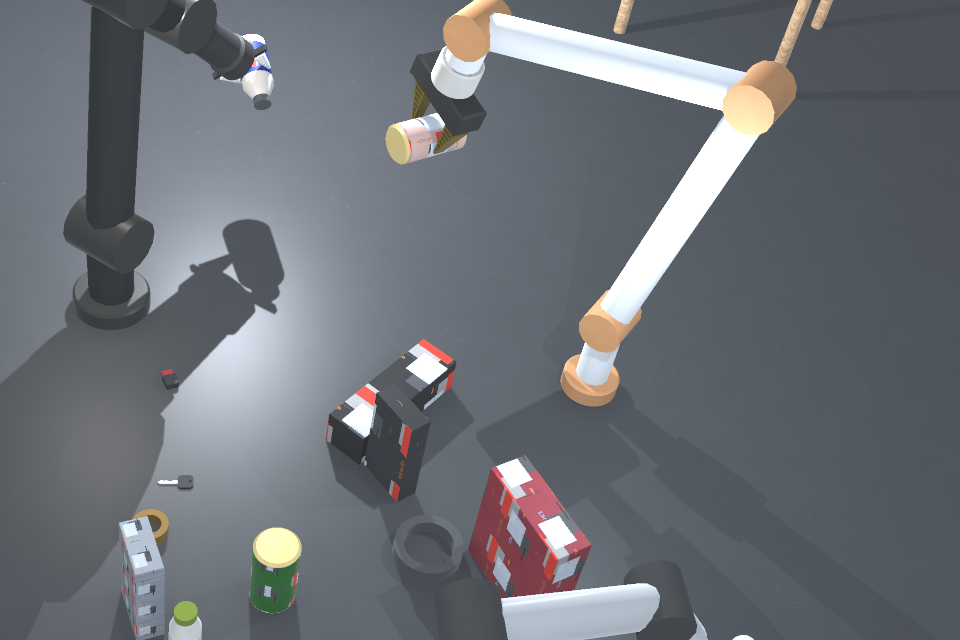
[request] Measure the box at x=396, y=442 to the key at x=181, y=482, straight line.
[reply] Approximately 33 centimeters
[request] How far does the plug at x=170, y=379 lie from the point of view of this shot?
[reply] Approximately 211 centimeters
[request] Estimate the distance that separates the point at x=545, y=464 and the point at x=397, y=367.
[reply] Approximately 29 centimeters
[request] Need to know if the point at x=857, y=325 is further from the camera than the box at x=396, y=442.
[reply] Yes
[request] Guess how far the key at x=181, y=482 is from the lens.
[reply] Approximately 199 centimeters
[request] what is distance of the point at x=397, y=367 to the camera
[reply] Approximately 214 centimeters
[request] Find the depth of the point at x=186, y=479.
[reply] Approximately 199 centimeters
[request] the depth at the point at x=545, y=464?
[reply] Approximately 214 centimeters
